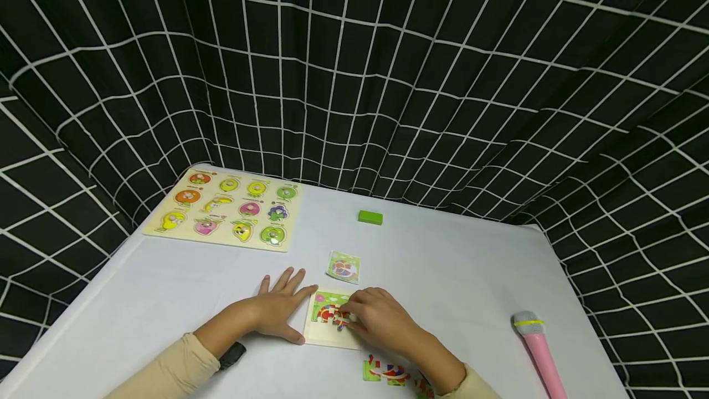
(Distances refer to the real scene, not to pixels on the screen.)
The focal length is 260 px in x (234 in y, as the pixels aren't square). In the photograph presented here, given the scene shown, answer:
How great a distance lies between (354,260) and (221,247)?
11.08 inches

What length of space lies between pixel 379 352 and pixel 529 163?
552mm

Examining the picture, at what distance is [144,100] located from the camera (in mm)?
500

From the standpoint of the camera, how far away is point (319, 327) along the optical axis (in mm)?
473

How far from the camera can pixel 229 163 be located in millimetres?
696

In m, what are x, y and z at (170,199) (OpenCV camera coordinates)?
(-0.407, -0.001, 0.601)

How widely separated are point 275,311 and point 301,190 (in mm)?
366

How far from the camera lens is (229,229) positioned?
22.49 inches

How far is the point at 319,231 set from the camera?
616mm

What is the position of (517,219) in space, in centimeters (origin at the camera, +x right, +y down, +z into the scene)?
(52.3, 6.9, 81.4)

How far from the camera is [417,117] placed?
52.4cm

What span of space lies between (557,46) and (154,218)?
817 mm

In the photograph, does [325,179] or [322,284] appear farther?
[325,179]

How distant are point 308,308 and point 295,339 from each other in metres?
0.066

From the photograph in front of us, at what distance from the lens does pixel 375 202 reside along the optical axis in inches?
28.63

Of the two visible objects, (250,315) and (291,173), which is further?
(291,173)

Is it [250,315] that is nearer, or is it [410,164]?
[250,315]

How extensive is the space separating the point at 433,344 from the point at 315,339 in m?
0.202

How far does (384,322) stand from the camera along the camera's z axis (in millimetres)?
398

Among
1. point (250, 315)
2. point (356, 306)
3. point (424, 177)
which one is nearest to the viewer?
point (250, 315)

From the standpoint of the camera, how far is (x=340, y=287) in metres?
0.533

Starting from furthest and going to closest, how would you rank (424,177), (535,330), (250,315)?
(424,177) > (535,330) > (250,315)

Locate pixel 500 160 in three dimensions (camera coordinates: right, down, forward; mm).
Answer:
(363, -102, 630)
